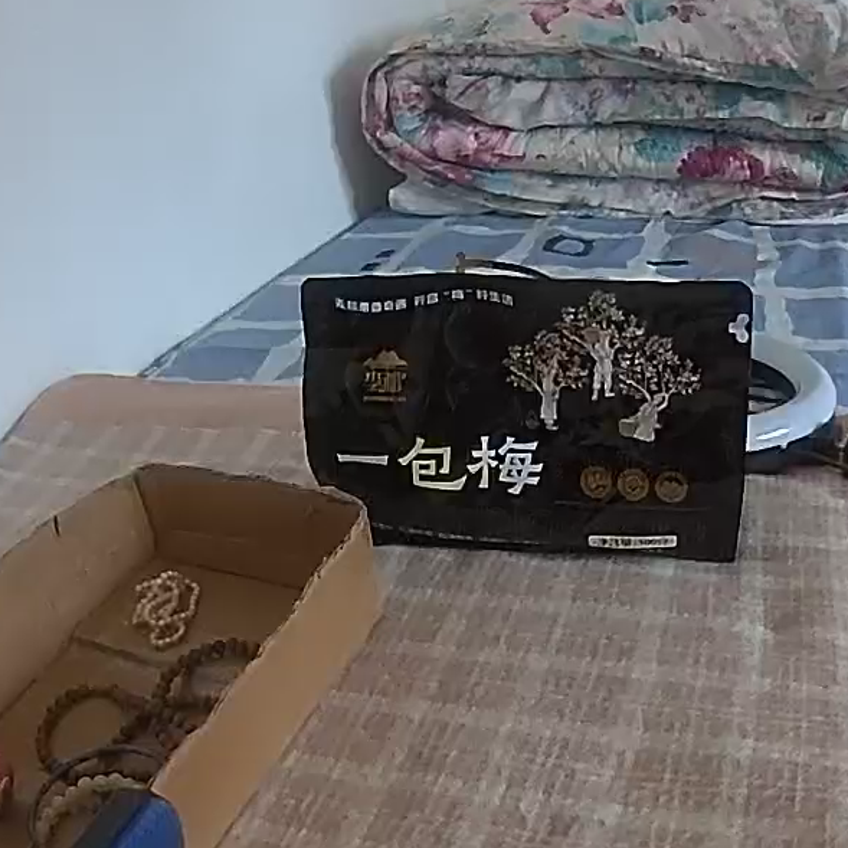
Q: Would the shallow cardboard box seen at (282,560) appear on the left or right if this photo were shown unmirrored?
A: left
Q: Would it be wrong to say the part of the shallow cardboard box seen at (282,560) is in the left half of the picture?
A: no
